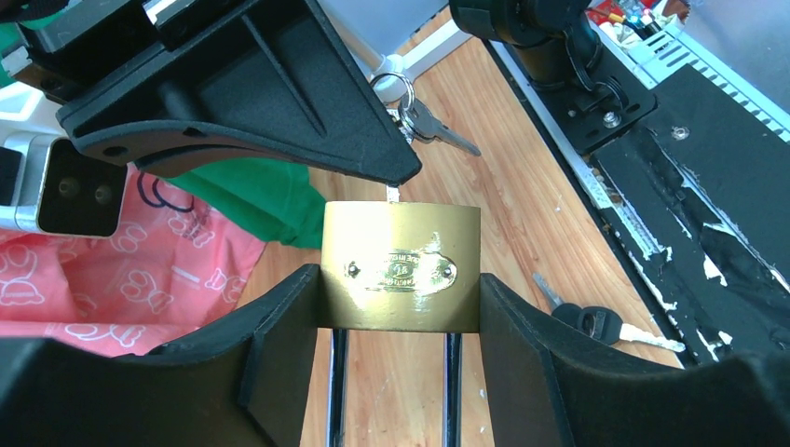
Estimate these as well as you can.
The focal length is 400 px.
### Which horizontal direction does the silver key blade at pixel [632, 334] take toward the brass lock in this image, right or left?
left

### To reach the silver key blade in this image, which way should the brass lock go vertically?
down

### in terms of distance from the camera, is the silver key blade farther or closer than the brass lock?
farther

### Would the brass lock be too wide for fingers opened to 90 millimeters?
no

